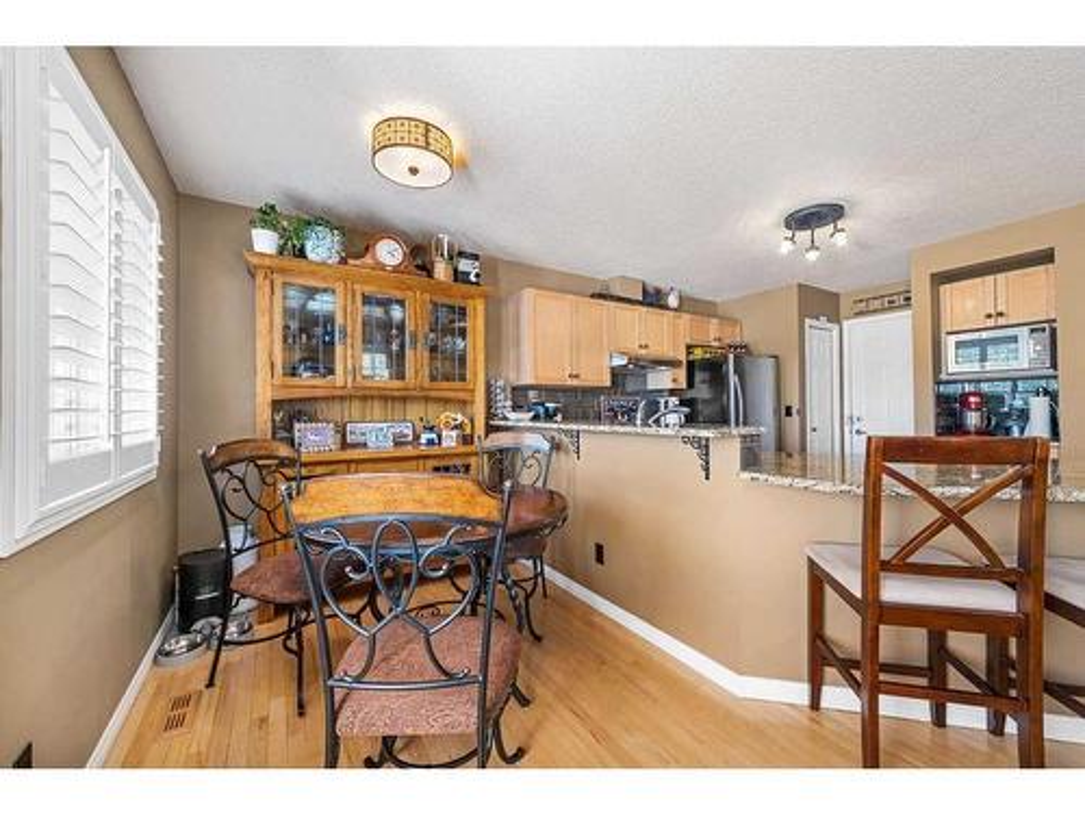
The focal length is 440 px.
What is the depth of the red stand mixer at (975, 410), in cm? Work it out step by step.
Endpoints: (972, 390), (974, 435)
Real size ≈ 33.5 cm
Size in the image = √((974 - 972)² + (435 - 390)²) = 45 px
Distance = focal length · real size / size in the image = 440 · 33.5 / 45 = 327.6 cm
